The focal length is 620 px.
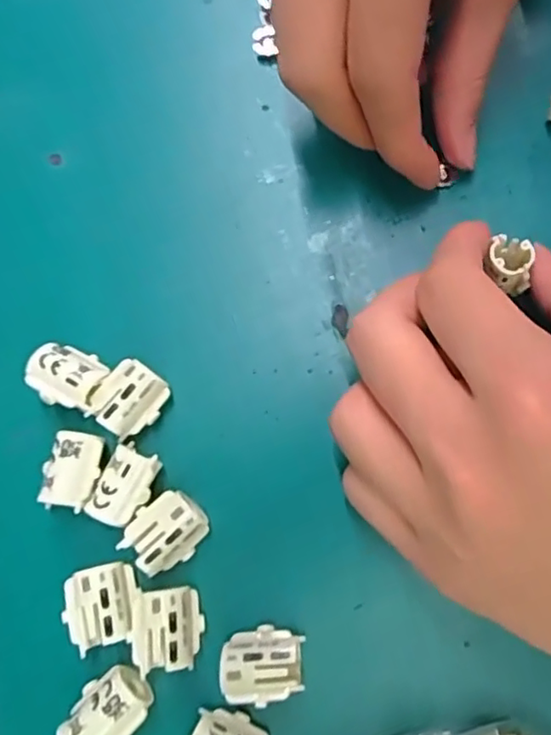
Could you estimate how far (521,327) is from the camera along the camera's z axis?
14.6cm

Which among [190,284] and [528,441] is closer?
[528,441]

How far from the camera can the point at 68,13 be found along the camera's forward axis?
25.2 cm

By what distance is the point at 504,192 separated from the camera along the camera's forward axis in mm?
217

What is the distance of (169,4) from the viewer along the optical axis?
250 millimetres

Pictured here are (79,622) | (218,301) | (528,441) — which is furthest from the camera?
(218,301)

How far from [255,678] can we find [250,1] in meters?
0.239

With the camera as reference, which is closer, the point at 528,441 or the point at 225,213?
the point at 528,441

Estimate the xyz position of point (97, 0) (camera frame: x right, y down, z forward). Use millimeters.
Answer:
(-66, -144, 254)

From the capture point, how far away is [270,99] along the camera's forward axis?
23.4 centimetres

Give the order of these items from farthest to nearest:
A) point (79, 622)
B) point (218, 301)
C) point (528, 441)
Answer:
1. point (218, 301)
2. point (79, 622)
3. point (528, 441)

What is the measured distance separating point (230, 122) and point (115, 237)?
0.201 ft

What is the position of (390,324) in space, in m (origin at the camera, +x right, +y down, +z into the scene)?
(0.034, -0.013, 0.172)

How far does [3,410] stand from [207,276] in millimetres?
78

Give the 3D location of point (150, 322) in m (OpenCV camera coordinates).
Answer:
(-0.040, -0.016, 0.219)

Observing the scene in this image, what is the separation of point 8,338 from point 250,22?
14.8 centimetres

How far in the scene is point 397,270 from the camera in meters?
0.212

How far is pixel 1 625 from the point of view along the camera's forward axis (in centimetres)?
20.3

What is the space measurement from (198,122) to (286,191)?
4.5 centimetres

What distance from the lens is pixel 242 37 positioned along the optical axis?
0.241 m

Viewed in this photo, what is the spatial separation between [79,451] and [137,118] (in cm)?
12.6

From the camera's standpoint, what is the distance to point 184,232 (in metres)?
0.226
